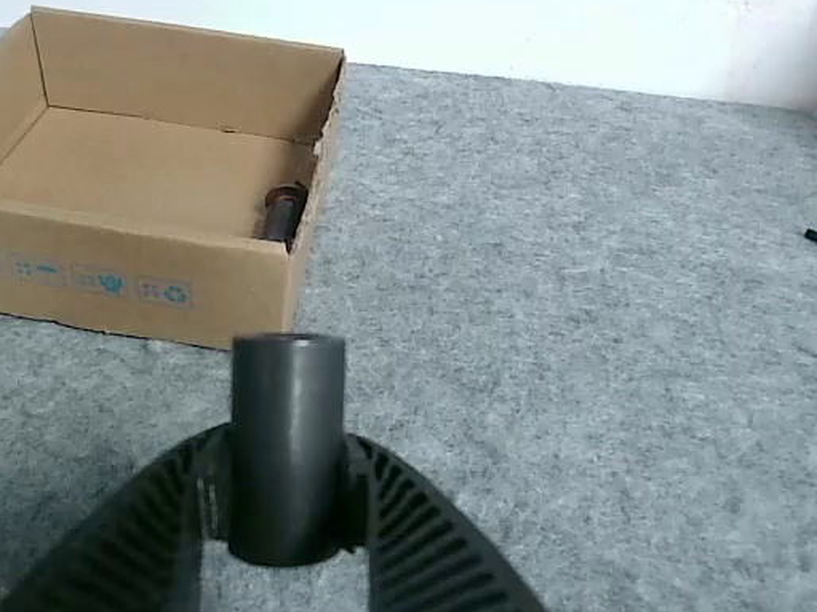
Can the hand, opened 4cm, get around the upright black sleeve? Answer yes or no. yes
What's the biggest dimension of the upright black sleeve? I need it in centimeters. ~3.7cm
